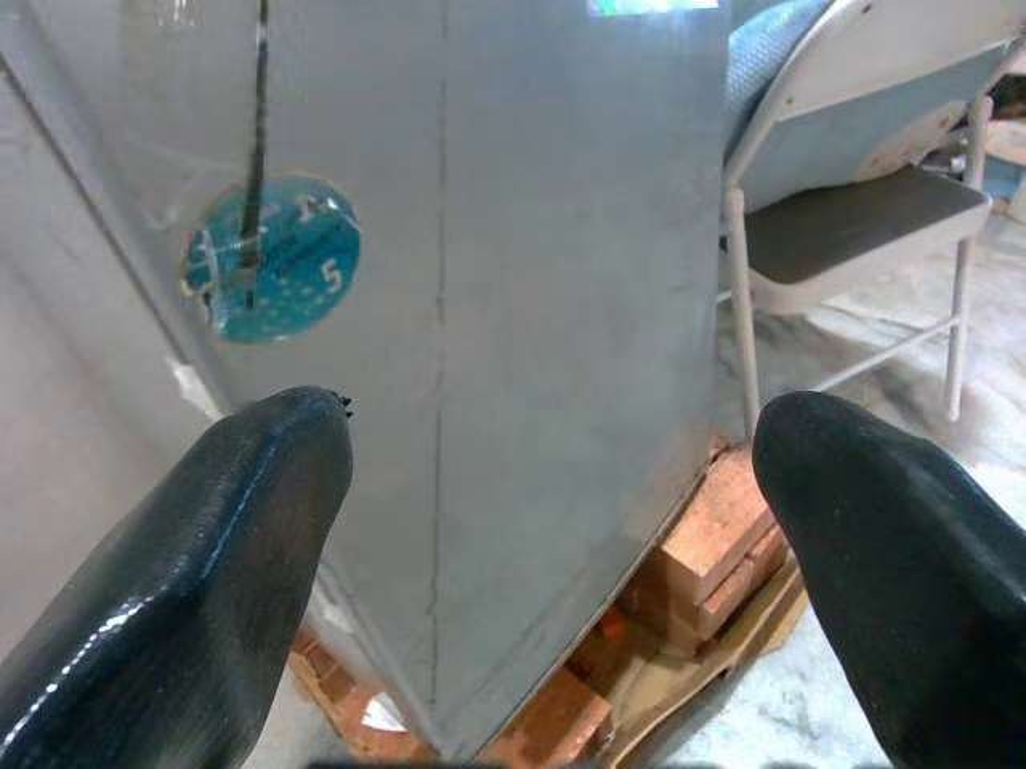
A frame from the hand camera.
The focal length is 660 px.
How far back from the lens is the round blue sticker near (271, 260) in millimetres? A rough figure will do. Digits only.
268

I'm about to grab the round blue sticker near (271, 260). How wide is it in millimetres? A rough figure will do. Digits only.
76

